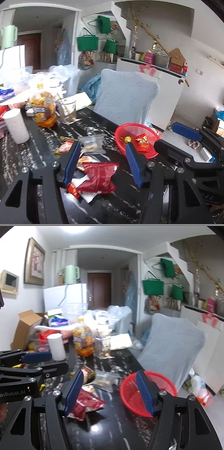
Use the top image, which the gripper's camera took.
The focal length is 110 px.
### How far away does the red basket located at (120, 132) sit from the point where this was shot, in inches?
15.7 inches

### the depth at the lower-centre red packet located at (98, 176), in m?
0.201 metres

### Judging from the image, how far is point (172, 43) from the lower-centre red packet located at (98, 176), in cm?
279.5 centimetres

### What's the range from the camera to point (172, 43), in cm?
180.6 centimetres

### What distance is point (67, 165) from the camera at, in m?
0.073 metres

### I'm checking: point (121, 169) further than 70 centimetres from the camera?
no

